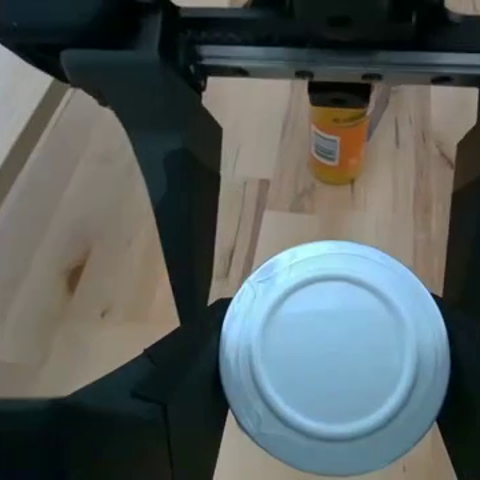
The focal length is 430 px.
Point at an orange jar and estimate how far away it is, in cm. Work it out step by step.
Position in the image: (342, 146)
Edge pixels: (311, 132), (367, 134)
Apparent span = sqrt((367 - 311)**2 + (134 - 132)**2) = 56 px
True span ~ 4.1 cm
Distance from the camera = focal length * true span / apparent span = 430 * 4.1 / 56 = 31.5 cm
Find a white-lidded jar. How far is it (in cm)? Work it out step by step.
Position in the image: (335, 348)
Edge pixels: (220, 358), (448, 358)
Apparent span = 448 - 220 = 228 px
True span ~ 4.4 cm
Distance from the camera = focal length * true span / apparent span = 430 * 4.4 / 228 = 8.3 cm
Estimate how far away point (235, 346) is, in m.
0.084
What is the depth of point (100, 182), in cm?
37.9
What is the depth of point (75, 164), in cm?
39.0
